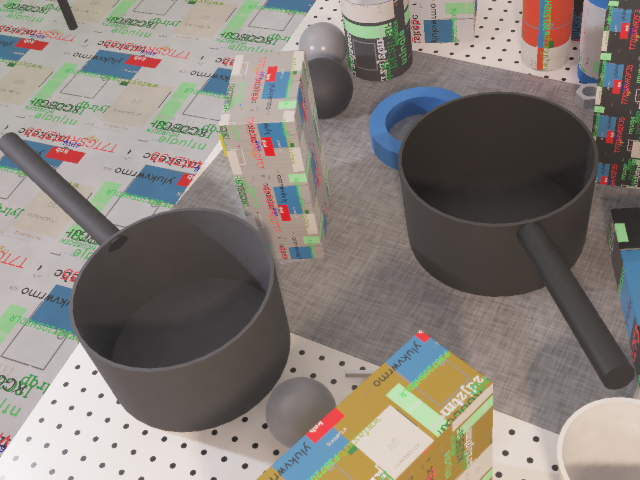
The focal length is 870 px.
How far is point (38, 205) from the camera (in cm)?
212.3
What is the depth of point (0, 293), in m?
1.945
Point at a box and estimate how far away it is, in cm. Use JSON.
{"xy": [278, 151], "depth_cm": 73.0}
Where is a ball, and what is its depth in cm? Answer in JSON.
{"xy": [330, 87], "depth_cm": 91.8}
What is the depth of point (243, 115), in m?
0.717
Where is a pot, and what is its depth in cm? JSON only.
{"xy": [508, 182], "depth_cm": 85.7}
